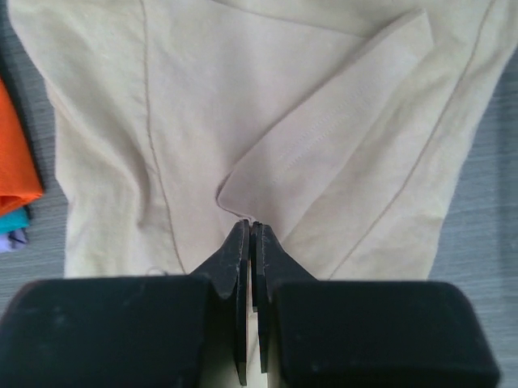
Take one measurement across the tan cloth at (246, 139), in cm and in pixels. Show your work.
Actual size ≈ 24.9 cm
Edges: (57, 139), (471, 139)
Apparent size = 471 − 57 = 414 px
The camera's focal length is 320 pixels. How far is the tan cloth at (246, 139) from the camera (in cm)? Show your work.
Depth = focal length × actual size / apparent size = 320 × 24.9 / 414 = 19.2 cm
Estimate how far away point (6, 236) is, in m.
0.206
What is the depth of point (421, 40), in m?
0.166
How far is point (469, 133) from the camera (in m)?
0.172
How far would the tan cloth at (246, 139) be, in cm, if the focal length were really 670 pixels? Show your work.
Depth = focal length × actual size / apparent size = 670 × 24.9 / 414 = 40.3 cm
